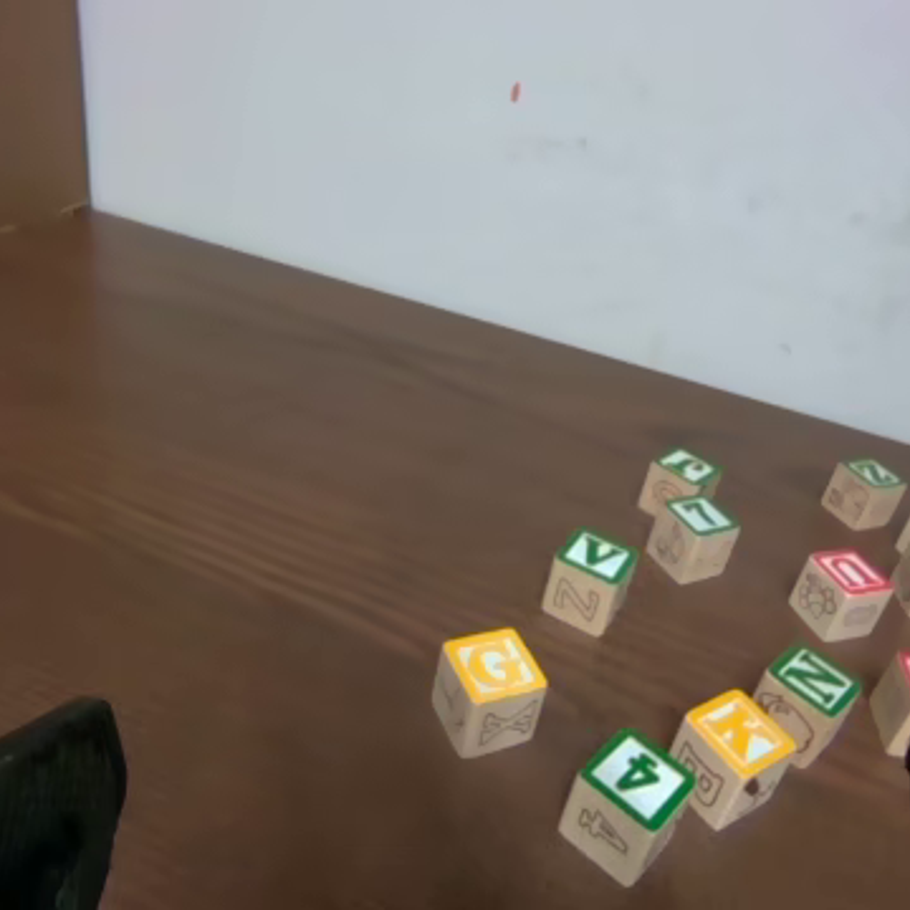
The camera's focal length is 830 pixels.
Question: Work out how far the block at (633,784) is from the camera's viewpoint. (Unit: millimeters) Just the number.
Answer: 261

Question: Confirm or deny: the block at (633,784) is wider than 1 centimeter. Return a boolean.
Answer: true

